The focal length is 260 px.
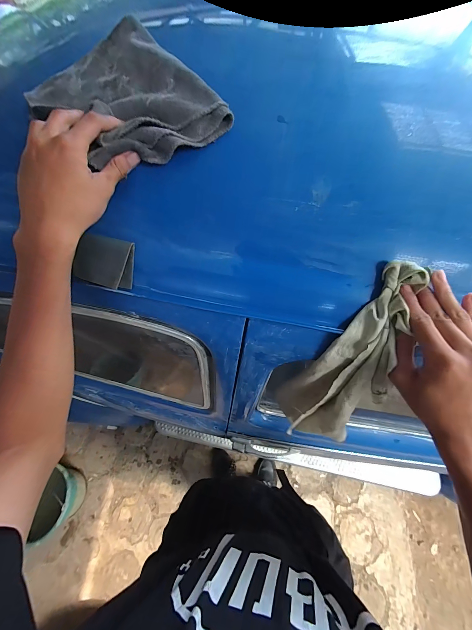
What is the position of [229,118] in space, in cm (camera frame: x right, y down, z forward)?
(-0.7, -21.9, 28.5)

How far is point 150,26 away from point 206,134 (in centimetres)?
18.4

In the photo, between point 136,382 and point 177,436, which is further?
point 136,382

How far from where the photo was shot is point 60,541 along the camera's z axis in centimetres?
118.8

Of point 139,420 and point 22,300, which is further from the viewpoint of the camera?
point 139,420

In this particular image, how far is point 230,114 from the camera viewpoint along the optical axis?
28.2cm

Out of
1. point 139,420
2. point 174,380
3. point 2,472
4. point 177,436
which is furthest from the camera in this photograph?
point 174,380

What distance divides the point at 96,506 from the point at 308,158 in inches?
65.34

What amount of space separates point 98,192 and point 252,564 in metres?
0.438

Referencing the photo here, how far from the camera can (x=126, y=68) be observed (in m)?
0.299

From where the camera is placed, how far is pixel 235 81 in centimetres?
31.2

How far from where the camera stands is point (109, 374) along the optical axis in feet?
4.652

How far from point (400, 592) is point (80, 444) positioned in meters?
1.636

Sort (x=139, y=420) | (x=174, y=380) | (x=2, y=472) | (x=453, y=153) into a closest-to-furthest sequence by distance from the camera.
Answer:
(x=2, y=472) < (x=453, y=153) < (x=139, y=420) < (x=174, y=380)

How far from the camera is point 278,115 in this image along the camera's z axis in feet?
0.971

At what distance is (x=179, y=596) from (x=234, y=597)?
0.167ft

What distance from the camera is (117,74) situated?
30.2 centimetres

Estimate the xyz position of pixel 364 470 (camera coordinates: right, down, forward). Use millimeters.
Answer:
(580, 702, 1157)

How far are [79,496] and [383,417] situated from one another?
1453 mm

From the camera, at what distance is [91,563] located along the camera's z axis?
45.31 inches

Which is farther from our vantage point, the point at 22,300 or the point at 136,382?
the point at 136,382

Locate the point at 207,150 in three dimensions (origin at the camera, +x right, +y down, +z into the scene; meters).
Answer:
(-0.033, -0.187, 0.291)

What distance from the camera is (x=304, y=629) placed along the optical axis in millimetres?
218
